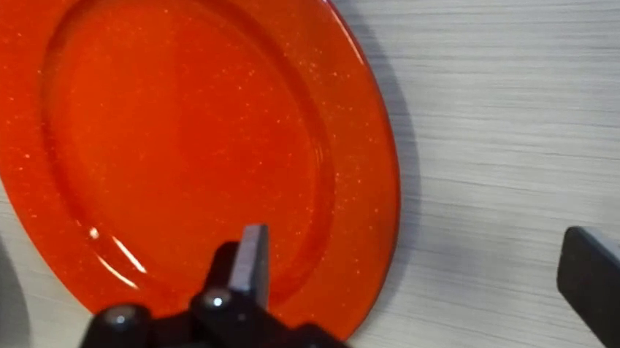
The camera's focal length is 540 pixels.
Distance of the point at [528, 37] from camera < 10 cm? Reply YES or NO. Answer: NO.
